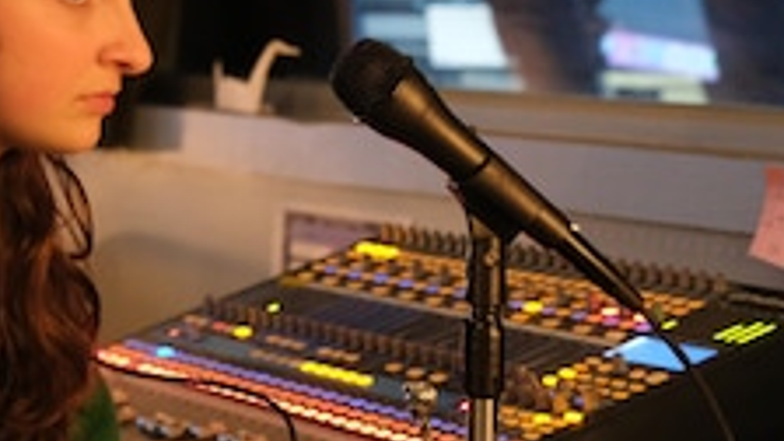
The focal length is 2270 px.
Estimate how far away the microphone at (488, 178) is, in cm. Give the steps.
Opposite edges: (362, 40), (636, 312)
Physical span parallel to the image plane ≈ 20.8 cm
Apparent span = √((636 - 362)² + (312 - 40)²) = 386 px
Depth = focal length × physical span / apparent span = 2270 × 20.8 / 386 = 122.3 cm
